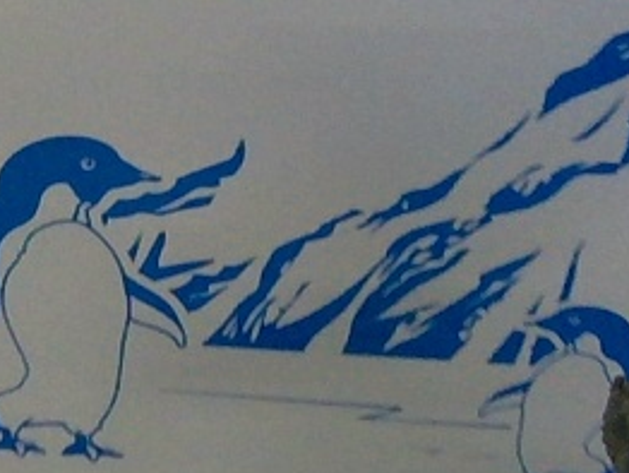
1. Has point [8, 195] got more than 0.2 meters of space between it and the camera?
Yes.
